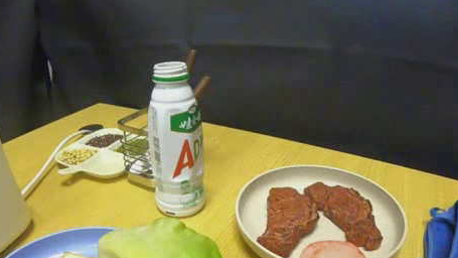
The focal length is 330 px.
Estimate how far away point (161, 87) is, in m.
0.330
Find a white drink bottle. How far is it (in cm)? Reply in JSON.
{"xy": [172, 108], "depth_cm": 33.0}
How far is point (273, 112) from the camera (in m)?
0.632
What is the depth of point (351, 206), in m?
0.353
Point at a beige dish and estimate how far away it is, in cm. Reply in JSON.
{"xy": [297, 176], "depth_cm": 43.5}
